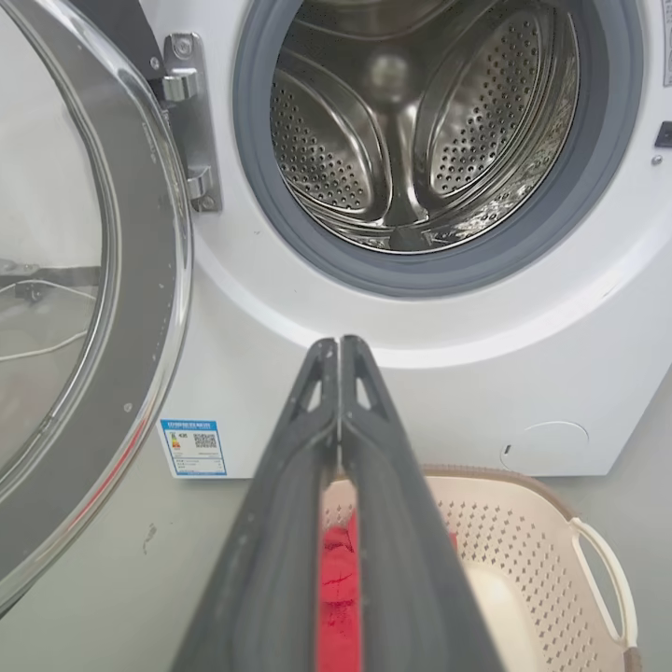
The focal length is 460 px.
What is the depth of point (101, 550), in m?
0.58
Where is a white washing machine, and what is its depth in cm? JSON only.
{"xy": [449, 178], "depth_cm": 80.3}
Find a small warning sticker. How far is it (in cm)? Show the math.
Location: (191, 435)
Edges: (168, 447), (220, 447)
Size in the image = 220 - 168 = 52 px
True size: about 6.7 cm
Distance = focal length * true size / size in the image = 460 * 6.7 / 52 = 59.3 cm
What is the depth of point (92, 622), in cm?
51.2
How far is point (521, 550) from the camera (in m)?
0.52
